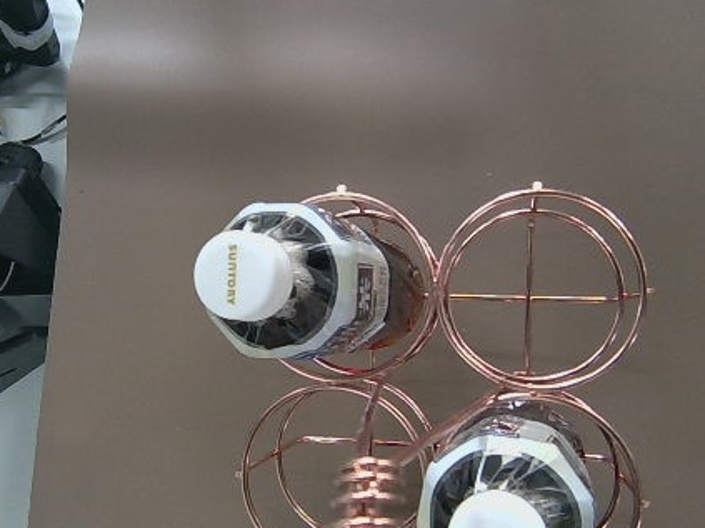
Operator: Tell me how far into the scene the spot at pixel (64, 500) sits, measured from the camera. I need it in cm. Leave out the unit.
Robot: 50.5
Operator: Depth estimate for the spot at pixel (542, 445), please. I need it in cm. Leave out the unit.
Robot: 29.5
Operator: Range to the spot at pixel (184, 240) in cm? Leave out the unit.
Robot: 51.4
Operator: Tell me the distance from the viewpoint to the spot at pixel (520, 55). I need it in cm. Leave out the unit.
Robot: 50.9
